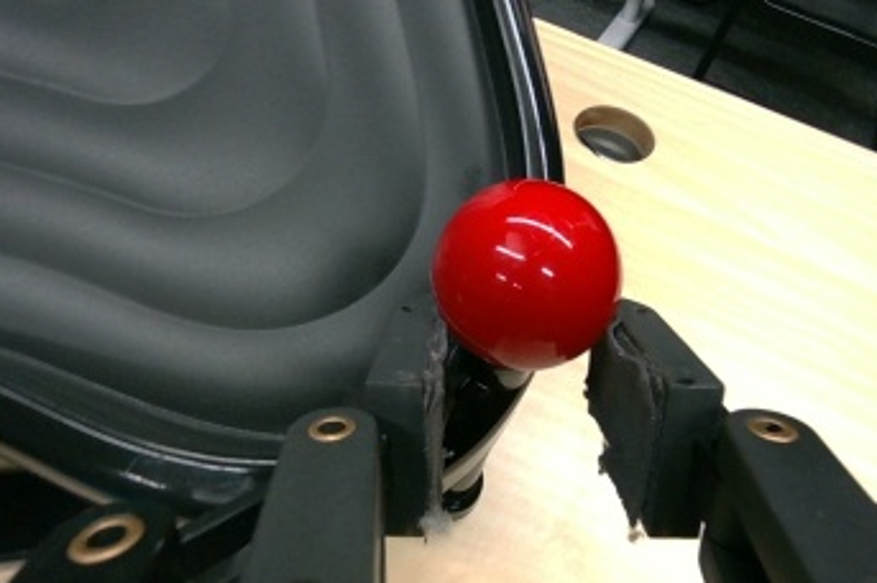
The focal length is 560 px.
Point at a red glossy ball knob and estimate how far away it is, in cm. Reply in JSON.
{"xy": [527, 256], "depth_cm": 8.4}
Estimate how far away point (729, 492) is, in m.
0.07
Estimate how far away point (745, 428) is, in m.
0.07
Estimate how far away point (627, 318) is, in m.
0.10
